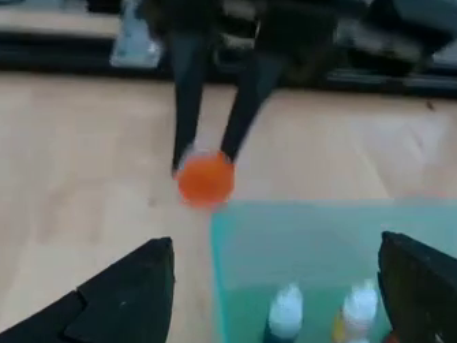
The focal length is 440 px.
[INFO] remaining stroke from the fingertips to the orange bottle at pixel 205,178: 2 in
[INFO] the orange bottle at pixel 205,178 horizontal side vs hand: left
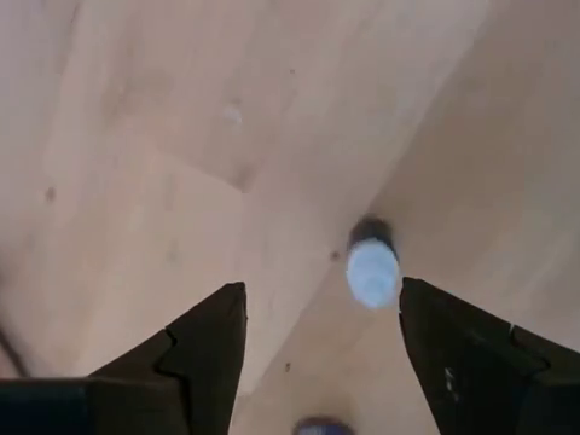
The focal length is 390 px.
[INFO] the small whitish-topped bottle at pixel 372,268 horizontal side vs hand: right
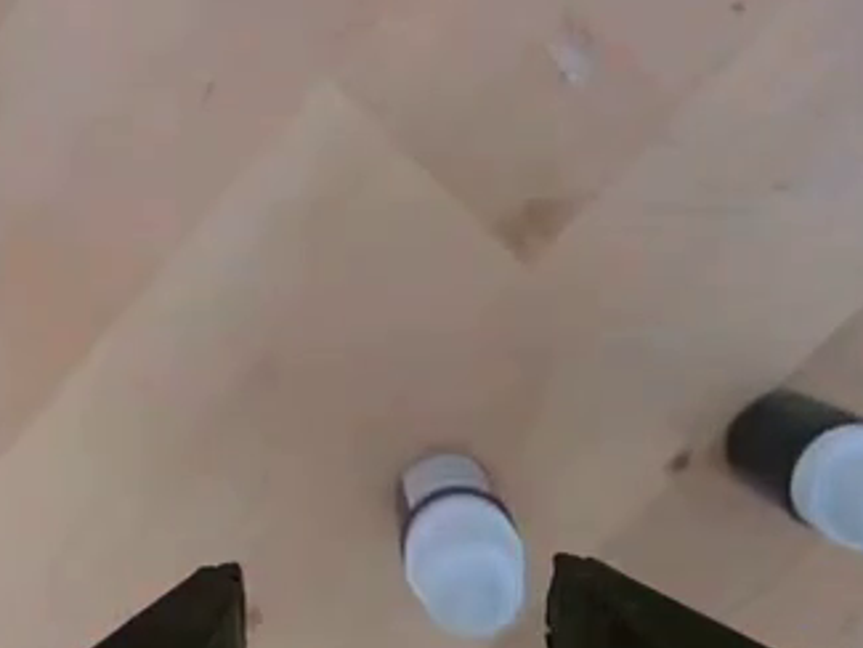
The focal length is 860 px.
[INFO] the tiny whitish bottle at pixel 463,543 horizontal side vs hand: right
